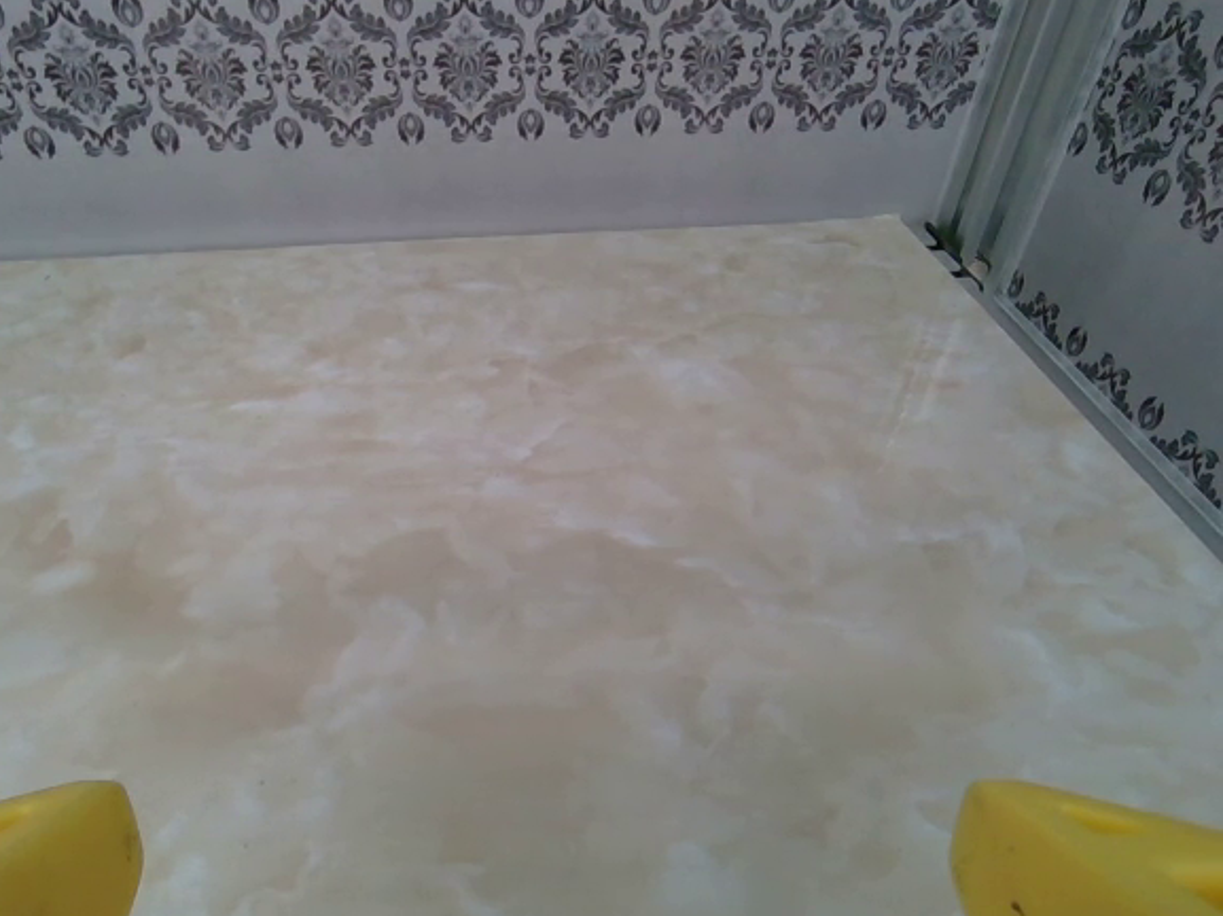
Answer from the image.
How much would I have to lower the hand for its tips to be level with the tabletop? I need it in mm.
The tool tip's height over the tabletop is 96 mm.
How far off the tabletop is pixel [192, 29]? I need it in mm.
Pixel [192, 29] is 80 mm above the tabletop.
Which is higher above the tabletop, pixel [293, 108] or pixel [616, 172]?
Of pixel [293, 108] and pixel [616, 172], pixel [293, 108] is higher.
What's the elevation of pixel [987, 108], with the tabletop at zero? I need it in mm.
Measured up from the tabletop, pixel [987, 108] is at 49 mm.
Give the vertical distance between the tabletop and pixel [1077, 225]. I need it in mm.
Pixel [1077, 225] is 23 mm above the tabletop.
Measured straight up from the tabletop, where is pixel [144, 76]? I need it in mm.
Relative to the tabletop, the height of pixel [144, 76] is 60 mm.
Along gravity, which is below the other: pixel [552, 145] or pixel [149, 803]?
The one that's lower is pixel [149, 803].
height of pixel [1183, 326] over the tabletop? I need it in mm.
Pixel [1183, 326] is 18 mm above the tabletop.
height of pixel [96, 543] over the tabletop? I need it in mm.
Relative to the tabletop, the height of pixel [96, 543] is 0 mm.
